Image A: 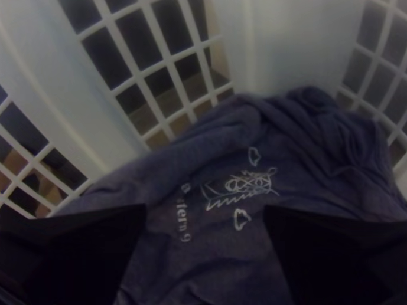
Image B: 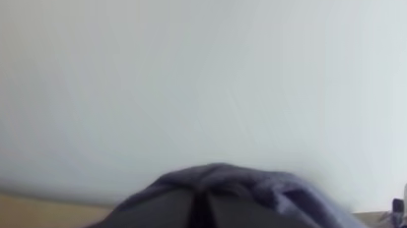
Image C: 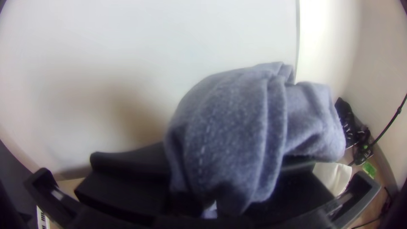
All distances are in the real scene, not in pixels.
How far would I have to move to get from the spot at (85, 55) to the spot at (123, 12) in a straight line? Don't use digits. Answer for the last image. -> one hundred fifty-seven millimetres
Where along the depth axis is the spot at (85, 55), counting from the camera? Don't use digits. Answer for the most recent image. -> two hundred eighty-two millimetres
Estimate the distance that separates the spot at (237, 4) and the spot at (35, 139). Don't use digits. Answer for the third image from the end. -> one hundred fifty-one millimetres
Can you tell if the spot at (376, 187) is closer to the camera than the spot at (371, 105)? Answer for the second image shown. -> no
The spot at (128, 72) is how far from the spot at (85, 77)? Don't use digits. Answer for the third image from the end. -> twenty-six millimetres
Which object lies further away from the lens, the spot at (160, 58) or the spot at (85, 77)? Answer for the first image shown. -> the spot at (160, 58)
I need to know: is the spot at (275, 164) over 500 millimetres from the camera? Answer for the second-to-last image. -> yes
